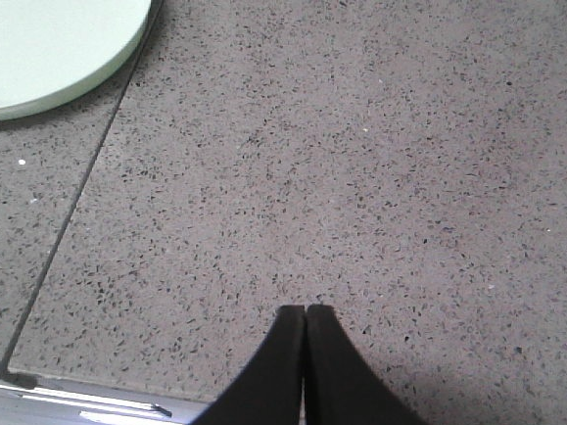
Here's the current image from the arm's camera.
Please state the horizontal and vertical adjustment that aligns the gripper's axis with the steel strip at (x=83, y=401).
99 millimeters to the left, 85 millimeters down
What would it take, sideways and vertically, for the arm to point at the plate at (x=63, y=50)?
149 millimeters to the left, 61 millimeters up
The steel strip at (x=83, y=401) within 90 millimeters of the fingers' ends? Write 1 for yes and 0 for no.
0
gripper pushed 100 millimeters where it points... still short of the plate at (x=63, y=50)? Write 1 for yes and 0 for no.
1
